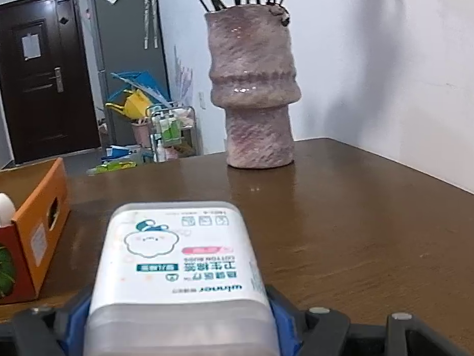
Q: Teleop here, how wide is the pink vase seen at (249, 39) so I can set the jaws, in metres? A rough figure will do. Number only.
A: 0.13
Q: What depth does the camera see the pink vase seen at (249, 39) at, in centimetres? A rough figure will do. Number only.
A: 49
